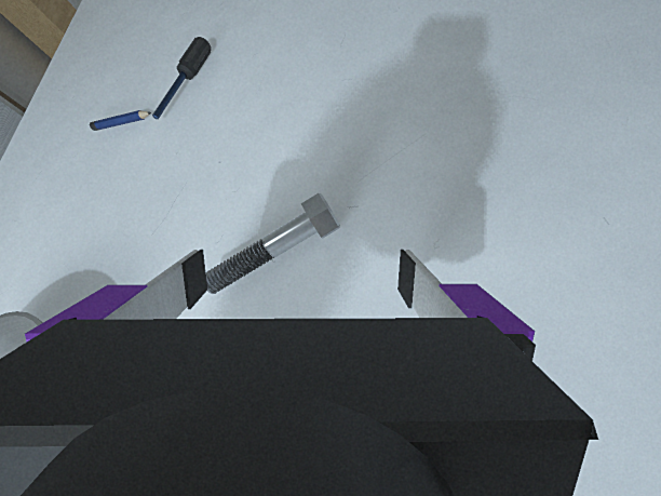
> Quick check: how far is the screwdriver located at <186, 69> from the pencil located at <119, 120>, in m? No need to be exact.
0.10
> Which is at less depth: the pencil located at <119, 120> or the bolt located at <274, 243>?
bolt
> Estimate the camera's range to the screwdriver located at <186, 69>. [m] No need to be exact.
0.35
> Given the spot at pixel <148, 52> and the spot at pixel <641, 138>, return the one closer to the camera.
spot at pixel <641, 138>
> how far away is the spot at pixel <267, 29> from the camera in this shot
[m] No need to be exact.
0.36
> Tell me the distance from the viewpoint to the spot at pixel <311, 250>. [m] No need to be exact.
0.21
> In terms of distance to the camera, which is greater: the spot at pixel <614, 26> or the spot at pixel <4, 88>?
spot at pixel <4, 88>
